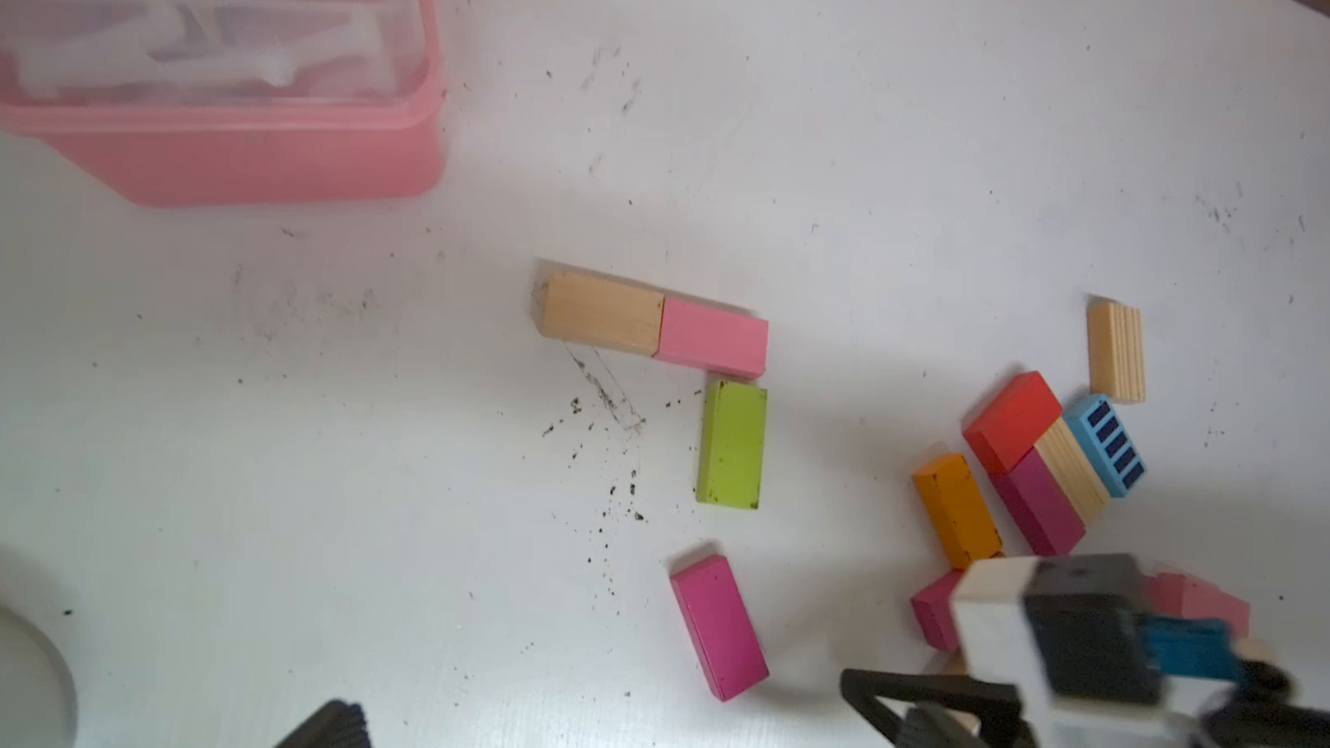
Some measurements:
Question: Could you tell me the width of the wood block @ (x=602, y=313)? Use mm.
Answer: Best guess: 32 mm.

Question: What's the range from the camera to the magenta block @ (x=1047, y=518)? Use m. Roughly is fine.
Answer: Approximately 0.33 m.

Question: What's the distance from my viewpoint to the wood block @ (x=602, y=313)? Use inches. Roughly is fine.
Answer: It's about 11 in away.

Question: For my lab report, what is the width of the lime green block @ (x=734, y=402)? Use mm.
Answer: 33 mm or so.

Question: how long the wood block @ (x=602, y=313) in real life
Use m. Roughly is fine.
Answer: around 0.06 m

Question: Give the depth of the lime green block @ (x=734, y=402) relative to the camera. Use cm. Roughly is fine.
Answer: About 29 cm from the camera.

